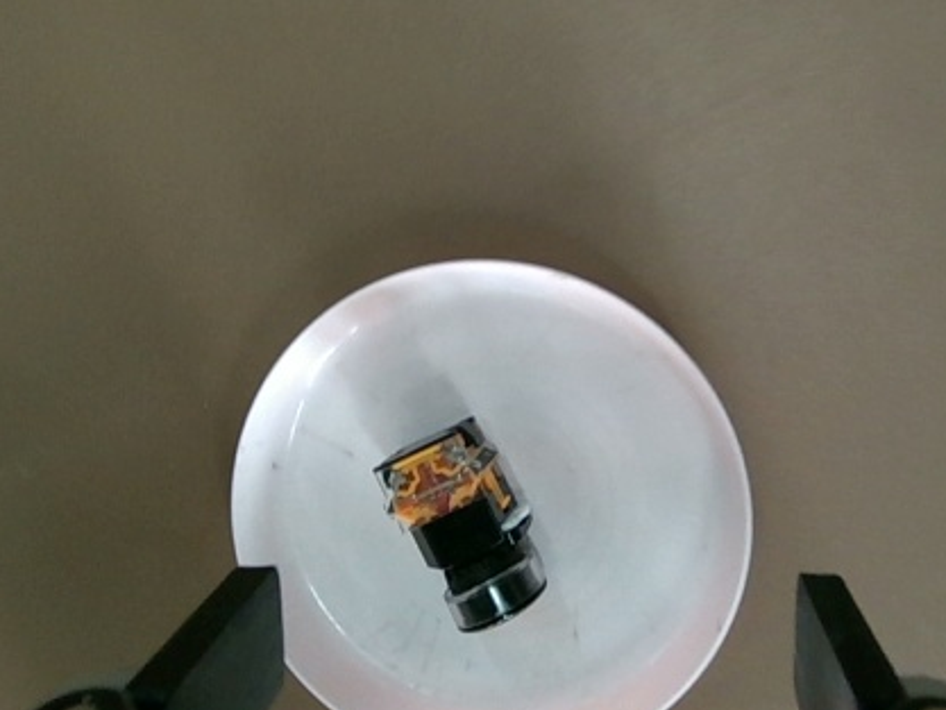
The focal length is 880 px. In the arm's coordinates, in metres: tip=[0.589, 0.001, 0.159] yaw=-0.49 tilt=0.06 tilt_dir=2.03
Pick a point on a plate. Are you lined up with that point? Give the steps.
Plate: at (606, 420)
Spot straight below the gripper: (592, 410)
Offset right in the image ≈ 0.005 m
Offset up in the image ≈ -0.004 m
Image right, in the arm's axes = (cos(yaw), sin(yaw)) = (cos(-0.49), sin(-0.49)) = (0.882, -0.471)
Image up, in the arm's axes = (-sin(yaw), cos(yaw)) = (0.471, 0.882)
Move = offset right * image right + offset up * image up = 0.005 * (0.882, -0.471) + (-0.004) * (0.471, 0.882) = (0.003, -0.006) m
Goal = tip + move = (0.589, 0.001) + (0.003, -0.006) = (0.592, -0.005) m
Distance to move = sqrt(0.003^2 + (-0.006)^2) = 0.007 m
Lined up (within 0.02 m)? 0.007 < 0.02, so yes
